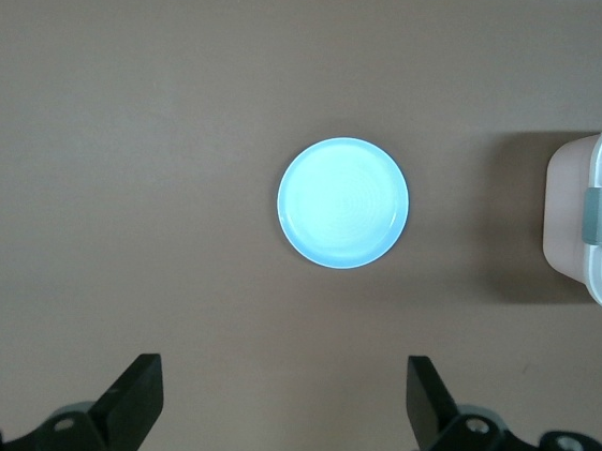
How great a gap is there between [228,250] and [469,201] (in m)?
0.36

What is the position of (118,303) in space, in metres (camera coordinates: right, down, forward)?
(-0.270, 0.116, 0.620)

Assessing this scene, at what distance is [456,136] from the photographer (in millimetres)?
595

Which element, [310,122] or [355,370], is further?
[355,370]

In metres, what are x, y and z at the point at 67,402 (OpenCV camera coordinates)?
(-0.356, 0.270, 0.638)

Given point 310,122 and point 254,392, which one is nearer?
point 310,122

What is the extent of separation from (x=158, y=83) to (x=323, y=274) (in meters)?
0.36

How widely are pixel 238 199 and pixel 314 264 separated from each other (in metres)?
0.15

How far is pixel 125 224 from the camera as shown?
1.992ft

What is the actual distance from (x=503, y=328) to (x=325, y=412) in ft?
0.99

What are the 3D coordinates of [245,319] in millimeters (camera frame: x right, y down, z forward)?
(-83, 141, 624)

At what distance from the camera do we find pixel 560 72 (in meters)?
0.58

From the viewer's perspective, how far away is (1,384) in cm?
63.4

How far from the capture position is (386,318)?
0.62 meters

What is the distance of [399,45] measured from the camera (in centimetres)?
58.0

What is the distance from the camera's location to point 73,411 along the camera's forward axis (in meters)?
0.11

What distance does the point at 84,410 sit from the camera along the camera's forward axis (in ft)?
0.37

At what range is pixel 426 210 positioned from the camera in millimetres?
607

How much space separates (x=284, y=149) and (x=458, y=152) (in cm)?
25.2

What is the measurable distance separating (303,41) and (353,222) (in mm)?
266
